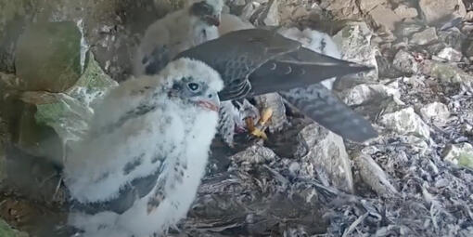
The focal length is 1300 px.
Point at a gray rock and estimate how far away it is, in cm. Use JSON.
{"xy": [325, 157], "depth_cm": 198.5}
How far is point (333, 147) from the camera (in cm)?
197.9
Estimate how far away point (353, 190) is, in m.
1.96
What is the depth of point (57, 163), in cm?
183.7
